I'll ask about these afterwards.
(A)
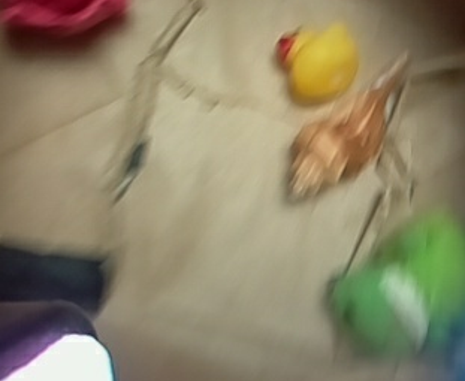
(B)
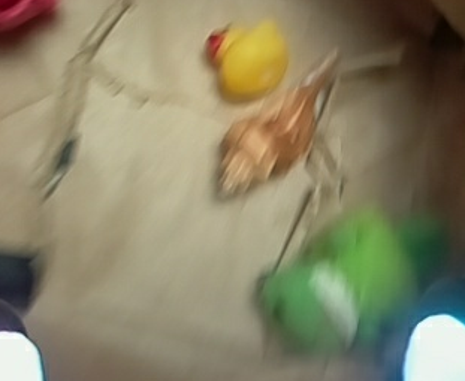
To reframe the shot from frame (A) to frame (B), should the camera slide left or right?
right
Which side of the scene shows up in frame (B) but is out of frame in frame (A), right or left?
right
